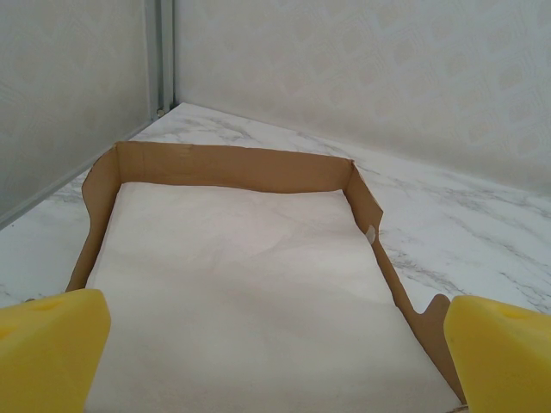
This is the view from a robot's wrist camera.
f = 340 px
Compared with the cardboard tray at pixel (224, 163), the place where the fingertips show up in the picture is lower.
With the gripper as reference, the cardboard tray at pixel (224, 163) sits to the left.
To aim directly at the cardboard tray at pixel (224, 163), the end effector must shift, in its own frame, down.
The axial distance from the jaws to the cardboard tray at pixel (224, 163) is 20.1 cm.
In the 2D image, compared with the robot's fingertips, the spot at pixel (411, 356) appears lower.
